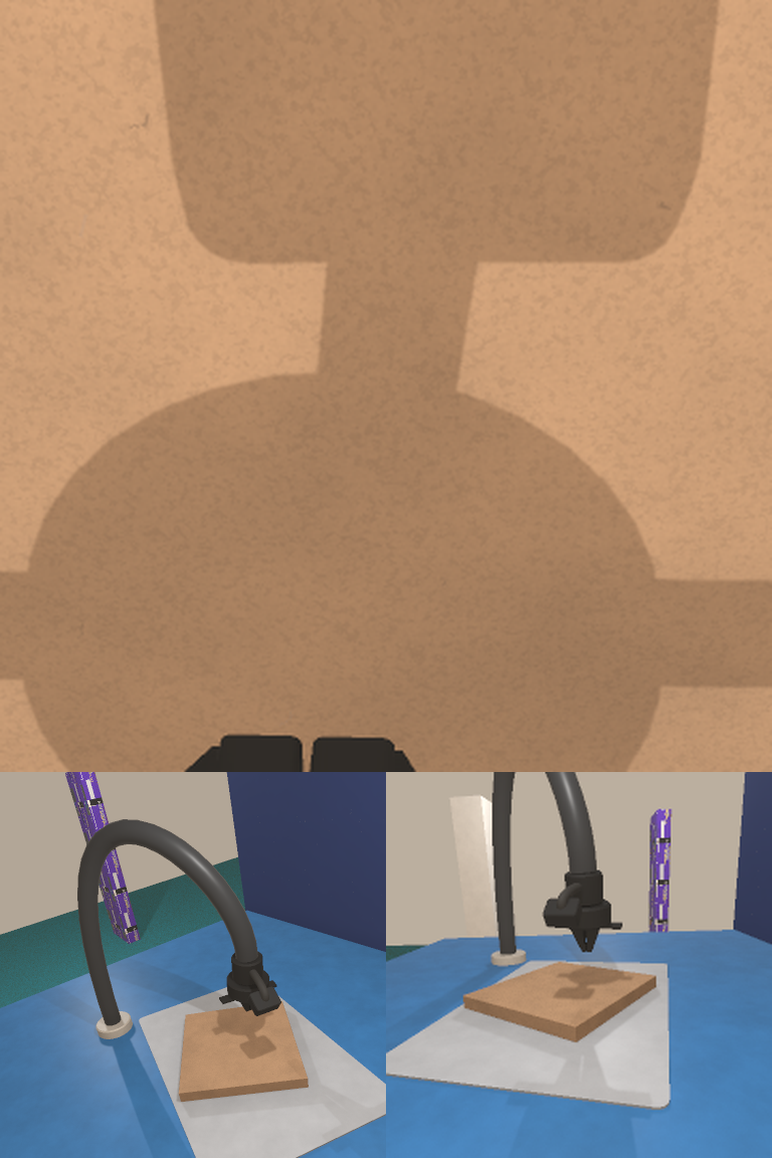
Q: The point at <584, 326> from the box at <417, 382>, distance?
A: 0.9 inches
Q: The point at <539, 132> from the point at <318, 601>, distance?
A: 3.3 inches
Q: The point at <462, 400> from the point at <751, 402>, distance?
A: 1.6 inches
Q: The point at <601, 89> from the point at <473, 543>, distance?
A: 2.8 inches
